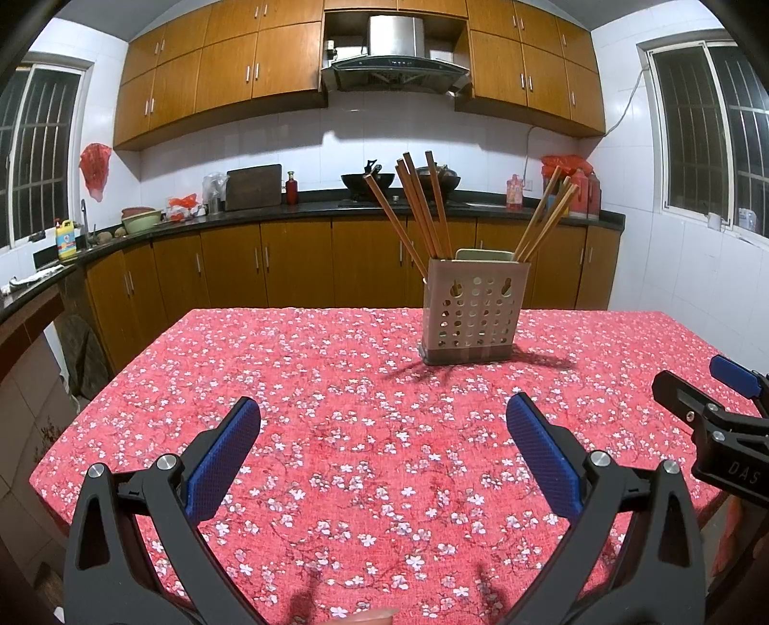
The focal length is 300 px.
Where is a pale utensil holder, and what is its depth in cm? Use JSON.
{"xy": [474, 293], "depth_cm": 35.2}
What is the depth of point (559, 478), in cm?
6.2
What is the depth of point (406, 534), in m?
0.17
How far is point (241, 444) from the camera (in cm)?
8.6
